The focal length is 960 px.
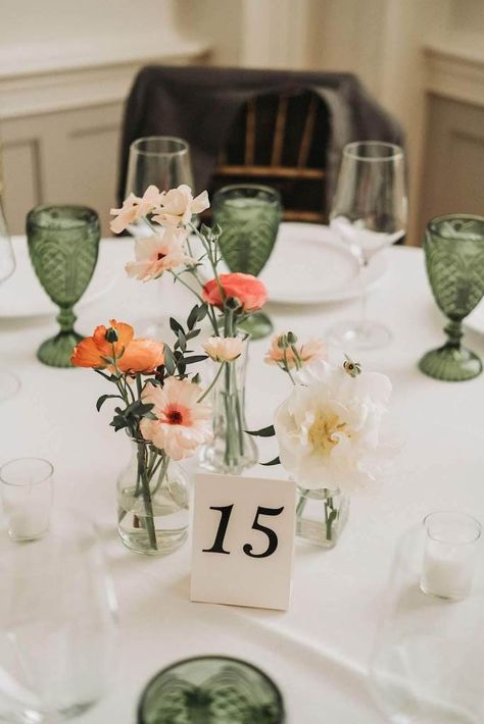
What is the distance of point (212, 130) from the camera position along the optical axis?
210 centimetres

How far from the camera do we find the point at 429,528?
801 millimetres

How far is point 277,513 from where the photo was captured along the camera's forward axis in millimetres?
818

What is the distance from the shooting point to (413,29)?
2.65 m

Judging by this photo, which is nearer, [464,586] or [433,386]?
[464,586]

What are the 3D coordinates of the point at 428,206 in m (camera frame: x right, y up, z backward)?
(0.56, 0.47, -2.90)

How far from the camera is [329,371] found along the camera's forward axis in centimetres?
79

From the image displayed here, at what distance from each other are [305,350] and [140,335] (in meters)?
0.50

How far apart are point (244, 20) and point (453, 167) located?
726 millimetres

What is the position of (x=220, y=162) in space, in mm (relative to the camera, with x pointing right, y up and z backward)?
(-49, 449, -2170)

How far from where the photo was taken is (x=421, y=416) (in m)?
1.18

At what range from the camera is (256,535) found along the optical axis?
32.7 inches

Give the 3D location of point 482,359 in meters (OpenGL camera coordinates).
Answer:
(0.33, 0.00, -1.33)

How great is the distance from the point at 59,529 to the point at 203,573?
237 millimetres

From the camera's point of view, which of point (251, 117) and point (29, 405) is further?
point (251, 117)

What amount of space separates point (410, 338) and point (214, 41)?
1.72 metres

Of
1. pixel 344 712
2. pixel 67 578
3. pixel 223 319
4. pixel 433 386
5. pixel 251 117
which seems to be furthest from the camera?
pixel 251 117

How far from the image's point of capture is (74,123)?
2775 millimetres

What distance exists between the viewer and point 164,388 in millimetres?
804

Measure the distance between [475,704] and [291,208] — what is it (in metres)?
1.70

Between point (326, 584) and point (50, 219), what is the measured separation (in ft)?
2.19

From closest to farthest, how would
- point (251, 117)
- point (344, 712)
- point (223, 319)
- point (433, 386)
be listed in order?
point (344, 712)
point (223, 319)
point (433, 386)
point (251, 117)
